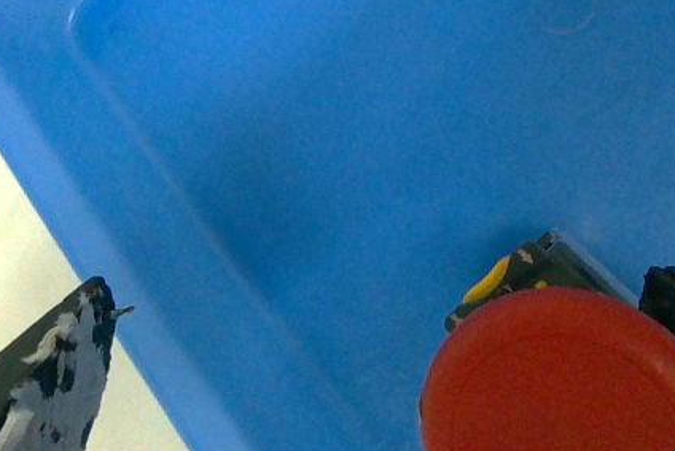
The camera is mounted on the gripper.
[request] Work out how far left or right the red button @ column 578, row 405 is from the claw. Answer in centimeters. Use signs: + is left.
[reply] -2.1
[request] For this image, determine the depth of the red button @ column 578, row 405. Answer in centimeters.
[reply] 7.7
